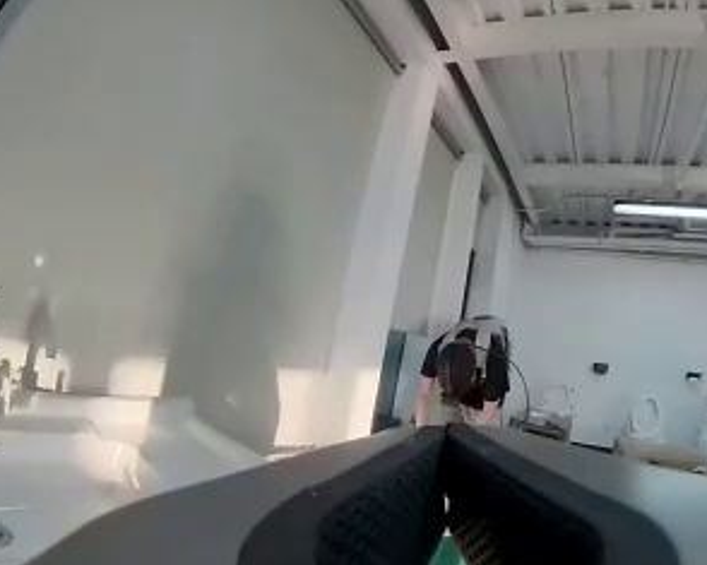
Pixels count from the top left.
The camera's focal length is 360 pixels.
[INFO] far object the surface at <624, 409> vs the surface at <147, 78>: The surface at <624, 409>.
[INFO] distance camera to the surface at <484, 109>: 6.9ft.
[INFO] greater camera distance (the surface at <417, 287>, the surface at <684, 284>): The surface at <684, 284>.
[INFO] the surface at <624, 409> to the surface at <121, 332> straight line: 14.7ft.
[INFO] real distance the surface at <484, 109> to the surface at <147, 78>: 6.5ft.
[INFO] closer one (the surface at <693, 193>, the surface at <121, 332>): The surface at <121, 332>.
